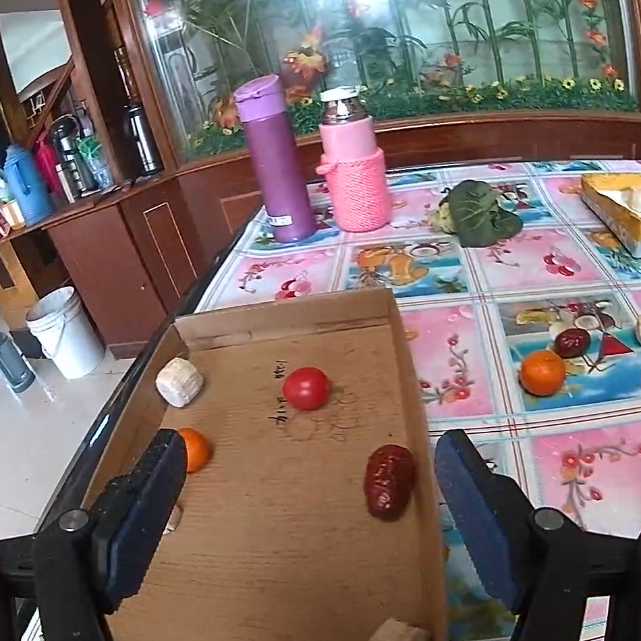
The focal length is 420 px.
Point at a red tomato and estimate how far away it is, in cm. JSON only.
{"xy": [308, 385], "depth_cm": 28.7}
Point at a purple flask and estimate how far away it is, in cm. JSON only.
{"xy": [259, 98], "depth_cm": 45.4}
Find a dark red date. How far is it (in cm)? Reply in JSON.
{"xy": [390, 467], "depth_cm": 21.7}
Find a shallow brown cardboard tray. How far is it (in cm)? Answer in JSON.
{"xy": [259, 604], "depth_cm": 18.6}
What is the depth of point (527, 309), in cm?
33.7
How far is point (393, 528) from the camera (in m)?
0.210
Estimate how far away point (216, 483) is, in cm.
26.1
